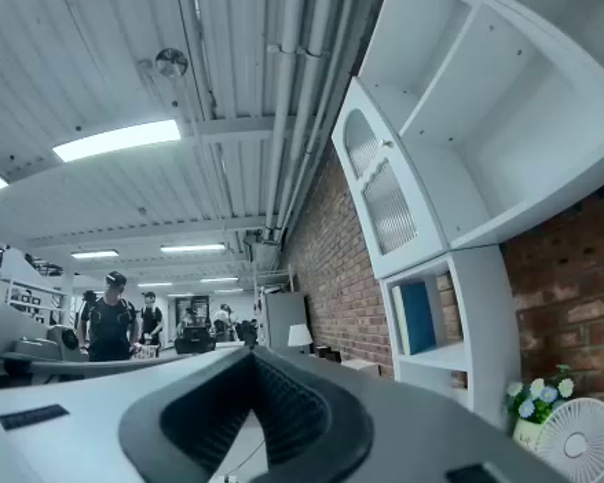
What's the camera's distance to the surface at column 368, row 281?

The camera is 131.2 cm from the surface at column 368, row 281.

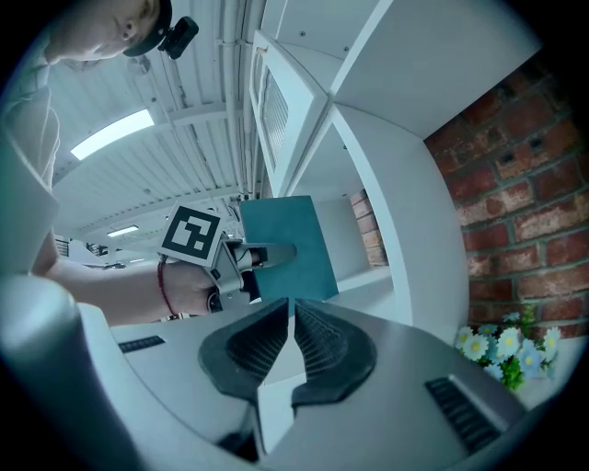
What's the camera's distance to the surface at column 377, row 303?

The camera is 17.3 cm from the surface at column 377, row 303.

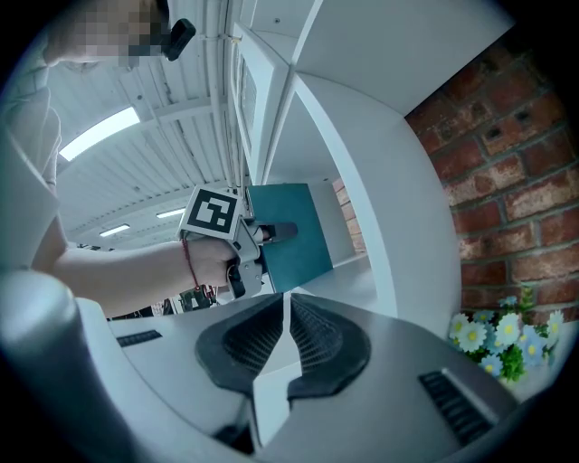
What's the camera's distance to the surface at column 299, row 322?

The camera is 8.7 cm from the surface at column 299, row 322.

